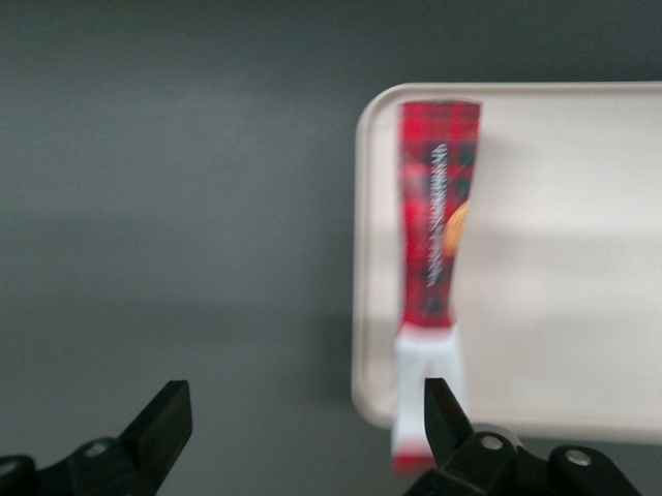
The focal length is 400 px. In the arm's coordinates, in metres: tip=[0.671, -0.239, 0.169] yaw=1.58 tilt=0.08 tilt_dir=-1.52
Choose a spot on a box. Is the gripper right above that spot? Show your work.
Box: at (440, 227)
Going straight down, the gripper lands at: (334, 283)
Offset right in the image ≈ 0.071 m
Offset up in the image ≈ 0.052 m
Image right, in the arm's axes = (cos(yaw), sin(yaw)) = (cos(1.58), sin(1.58)) = (-0.009, 1.000)
Image up, in the arm's axes = (-sin(yaw), cos(yaw)) = (-1.000, -0.009)
Move = offset right × image right + offset up × image up = 0.071 × (-0.009, 1.000) + 0.052 × (-1.000, -0.009) = (-0.053, 0.071) m
New position = tip + move = (0.671, -0.239) + (-0.053, 0.071) = (0.618, -0.168) m
Distance to move = √((-0.053)² + 0.071²) = 0.089 m
Lined up (within 0.02 m)? 0.089 ≥ 0.02, so no
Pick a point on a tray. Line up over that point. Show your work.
Tray: at (559, 258)
Going straight down, the gripper lands at: (334, 283)
Offset right in the image ≈ 0.173 m
Offset up in the image ≈ 0.022 m
Image right, in the arm's axes = (cos(yaw), sin(yaw)) = (cos(1.58), sin(1.58)) = (-0.009, 1.000)
Image up, in the arm's axes = (-sin(yaw), cos(yaw)) = (-1.000, -0.009)
Move = offset right × image right + offset up × image up = 0.173 × (-0.009, 1.000) + 0.022 × (-1.000, -0.009) = (-0.024, 0.173) m
New position = tip + move = (0.671, -0.239) + (-0.024, 0.173) = (0.647, -0.066) m
Distance to move = √((-0.024)² + 0.173²) = 0.175 m
Lined up before the move (within 0.02 m)? 0.175 ≥ 0.02, so no
